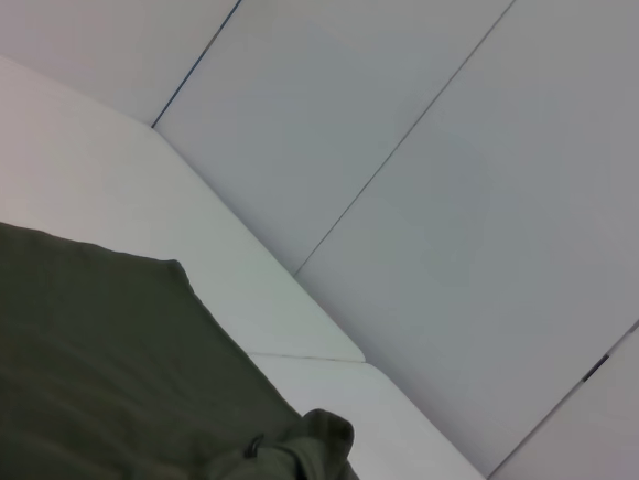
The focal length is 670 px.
Operator: Is the distance from the camera to the spot at pixel (x=452, y=176) greater than the distance to the spot at pixel (x=121, y=309)?
A: Yes
B: No
Robot: A
Operator: the spot at pixel (x=229, y=108) further than 3 metres from cam
A: No
B: Yes
Robot: A
Operator: The spot at pixel (x=569, y=19) vs the spot at pixel (x=187, y=71), which is nearer the lens?
A: the spot at pixel (x=187, y=71)
B: the spot at pixel (x=569, y=19)
Robot: B
Operator: Find the real distance, not the image one, between the spot at pixel (x=569, y=19) and the spot at pixel (x=442, y=231).
A: 0.316 metres
B: 0.083 metres
C: 0.162 metres
Robot: A
Operator: Which sits further from the lens, the spot at pixel (x=191, y=52) or the spot at pixel (x=442, y=231)?
A: the spot at pixel (x=442, y=231)
B: the spot at pixel (x=191, y=52)
Robot: B
Operator: What distance is there between the spot at pixel (x=191, y=52) and the spot at pixel (x=121, y=309)?
A: 0.259 metres
B: 0.706 metres
C: 0.427 metres
Robot: B
